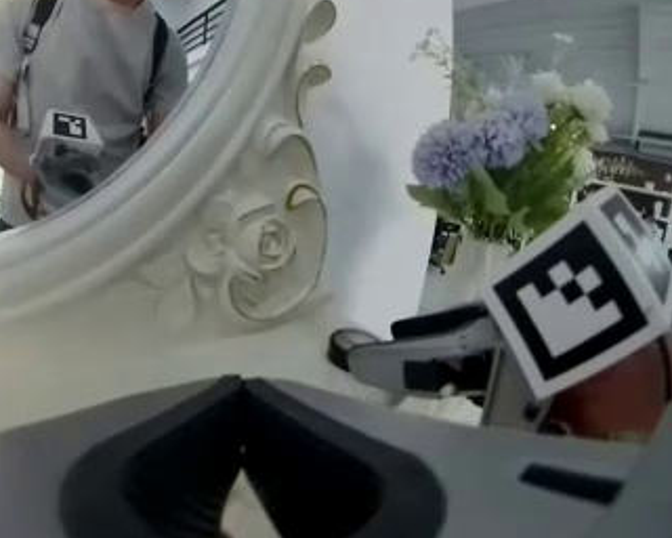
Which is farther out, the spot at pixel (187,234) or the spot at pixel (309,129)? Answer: spot at pixel (309,129)
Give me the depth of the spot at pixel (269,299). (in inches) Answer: 11.7
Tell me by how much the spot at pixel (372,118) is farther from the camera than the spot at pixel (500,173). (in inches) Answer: 5.8
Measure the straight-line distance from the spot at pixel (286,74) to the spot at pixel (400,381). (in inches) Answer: 9.7
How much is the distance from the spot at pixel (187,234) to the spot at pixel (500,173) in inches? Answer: 9.5
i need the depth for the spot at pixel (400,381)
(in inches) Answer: 8.5
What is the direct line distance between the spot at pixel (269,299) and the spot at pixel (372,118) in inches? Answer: 10.1
